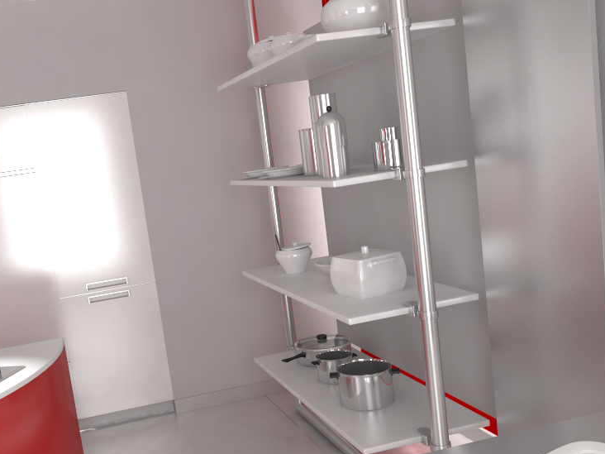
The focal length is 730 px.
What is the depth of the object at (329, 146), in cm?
286.6
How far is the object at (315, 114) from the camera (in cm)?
304.0
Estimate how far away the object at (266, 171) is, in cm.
389.7
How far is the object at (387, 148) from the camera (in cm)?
282.1
